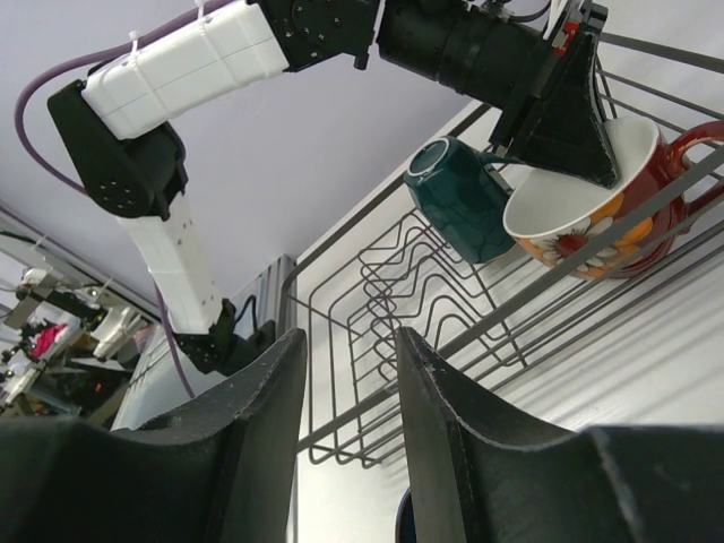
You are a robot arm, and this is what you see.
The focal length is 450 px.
Input: If a second camera were placed far out along the first camera's view direction, facing back at it, which object would it see as closer, the teal mug or the red handle?
Output: The teal mug.
Input: In a Ken Burns effect going from the teal mug to the red handle, does the view drift left or right?
Output: Right.
Input: Which direction, right or left, should a viewer glance to move from the teal mug over to the red handle in this picture?
Output: Right.
